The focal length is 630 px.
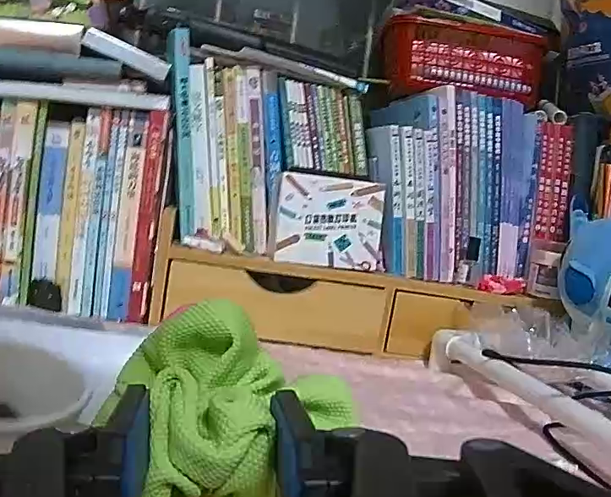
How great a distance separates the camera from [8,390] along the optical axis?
7.83 inches

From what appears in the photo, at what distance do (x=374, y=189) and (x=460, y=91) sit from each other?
0.167 m

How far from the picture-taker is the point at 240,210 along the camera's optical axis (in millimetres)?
711

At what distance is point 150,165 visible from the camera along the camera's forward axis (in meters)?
0.646

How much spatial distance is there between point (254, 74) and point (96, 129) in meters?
0.191

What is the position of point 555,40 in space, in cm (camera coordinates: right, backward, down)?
(36.2, -81.1, -29.0)

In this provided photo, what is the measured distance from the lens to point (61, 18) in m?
0.666

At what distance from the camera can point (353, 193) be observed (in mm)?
678

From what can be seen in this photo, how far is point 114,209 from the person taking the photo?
656mm

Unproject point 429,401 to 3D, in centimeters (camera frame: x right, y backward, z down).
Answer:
(11.0, -52.8, 13.0)

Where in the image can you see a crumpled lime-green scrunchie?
(207, 403)

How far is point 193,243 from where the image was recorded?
2.122 feet

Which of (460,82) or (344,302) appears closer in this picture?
(344,302)

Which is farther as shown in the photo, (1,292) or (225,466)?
(1,292)

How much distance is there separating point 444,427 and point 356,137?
0.382 metres

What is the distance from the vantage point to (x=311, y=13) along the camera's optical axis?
0.927m

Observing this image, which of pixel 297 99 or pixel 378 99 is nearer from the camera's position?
pixel 297 99

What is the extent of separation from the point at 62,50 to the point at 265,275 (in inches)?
13.10
